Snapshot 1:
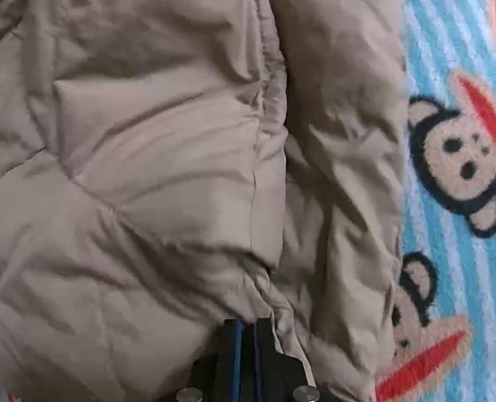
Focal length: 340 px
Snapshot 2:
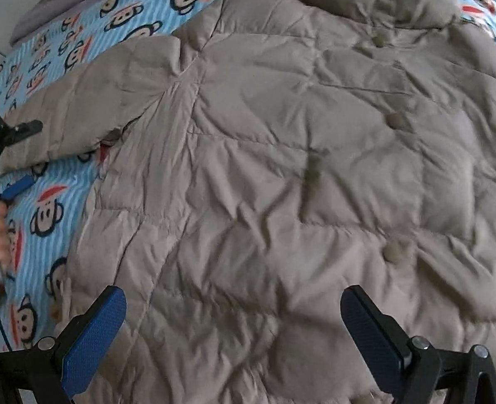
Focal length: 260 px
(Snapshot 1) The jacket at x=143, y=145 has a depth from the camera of 12 cm.
